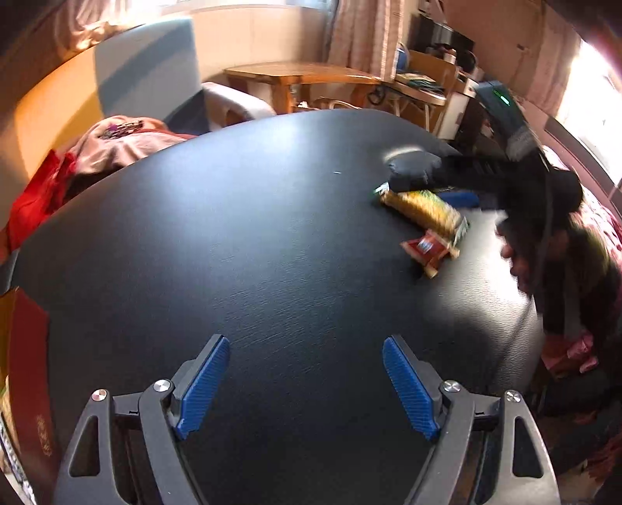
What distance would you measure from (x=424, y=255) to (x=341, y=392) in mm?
136

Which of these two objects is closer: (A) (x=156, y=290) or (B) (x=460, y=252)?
(A) (x=156, y=290)

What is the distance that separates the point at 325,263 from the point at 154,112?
33.12 inches

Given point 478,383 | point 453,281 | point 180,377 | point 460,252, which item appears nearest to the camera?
point 180,377

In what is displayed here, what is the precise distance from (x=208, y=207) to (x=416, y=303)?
0.22 metres

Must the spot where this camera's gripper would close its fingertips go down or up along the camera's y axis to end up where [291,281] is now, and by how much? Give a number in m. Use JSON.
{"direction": "up", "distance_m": 0.027}

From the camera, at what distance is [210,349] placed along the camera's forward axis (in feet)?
0.32

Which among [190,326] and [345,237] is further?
[345,237]

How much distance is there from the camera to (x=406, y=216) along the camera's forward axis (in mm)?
240

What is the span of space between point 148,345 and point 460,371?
0.24m

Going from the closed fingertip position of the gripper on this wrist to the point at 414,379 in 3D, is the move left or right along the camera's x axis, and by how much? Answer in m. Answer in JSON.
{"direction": "right", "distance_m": 0.041}

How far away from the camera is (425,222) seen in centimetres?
22.5

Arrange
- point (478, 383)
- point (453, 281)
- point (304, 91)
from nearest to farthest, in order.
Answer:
point (478, 383) < point (453, 281) < point (304, 91)

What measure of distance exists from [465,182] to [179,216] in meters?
0.26

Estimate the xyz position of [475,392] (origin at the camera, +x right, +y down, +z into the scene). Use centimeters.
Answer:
(13.5, 9.6, 13.6)

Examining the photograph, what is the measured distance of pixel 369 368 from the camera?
0.492ft

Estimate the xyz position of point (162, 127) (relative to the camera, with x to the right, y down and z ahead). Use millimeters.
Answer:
(-481, -481, 581)

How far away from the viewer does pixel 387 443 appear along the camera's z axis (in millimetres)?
120

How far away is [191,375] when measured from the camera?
0.257ft

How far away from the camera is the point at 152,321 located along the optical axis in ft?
0.52

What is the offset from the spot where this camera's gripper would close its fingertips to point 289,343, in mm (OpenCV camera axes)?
(-12, 15, 27)

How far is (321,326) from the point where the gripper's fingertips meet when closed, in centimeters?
3.8

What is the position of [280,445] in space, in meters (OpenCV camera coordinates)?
(-0.016, 0.108, 0.118)

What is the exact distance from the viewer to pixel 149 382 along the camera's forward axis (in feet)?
0.43

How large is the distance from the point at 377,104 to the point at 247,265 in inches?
61.75

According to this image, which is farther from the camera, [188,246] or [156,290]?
[188,246]

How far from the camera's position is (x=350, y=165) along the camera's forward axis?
0.963ft
